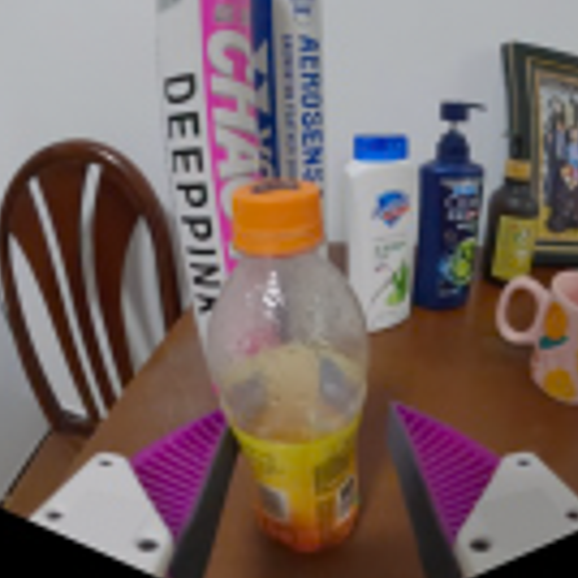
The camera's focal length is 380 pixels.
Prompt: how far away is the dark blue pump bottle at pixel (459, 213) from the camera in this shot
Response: about 37.1 centimeters

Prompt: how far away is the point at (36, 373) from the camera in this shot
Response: about 63.6 centimeters

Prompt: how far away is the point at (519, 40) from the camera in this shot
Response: about 41.7 centimeters

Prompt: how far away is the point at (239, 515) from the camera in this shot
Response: about 23.0 centimeters

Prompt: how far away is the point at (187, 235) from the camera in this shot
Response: about 25.5 centimeters

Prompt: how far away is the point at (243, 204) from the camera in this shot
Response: about 11.2 centimeters

